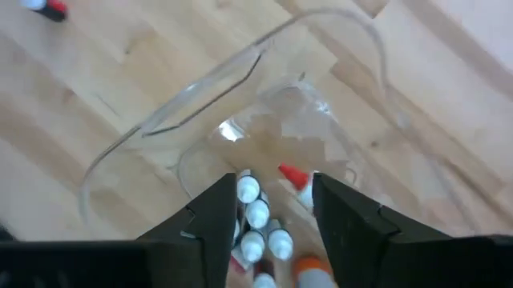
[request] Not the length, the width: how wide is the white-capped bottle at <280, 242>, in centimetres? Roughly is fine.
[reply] 2 centimetres.
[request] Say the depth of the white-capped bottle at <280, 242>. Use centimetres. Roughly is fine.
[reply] 19 centimetres.
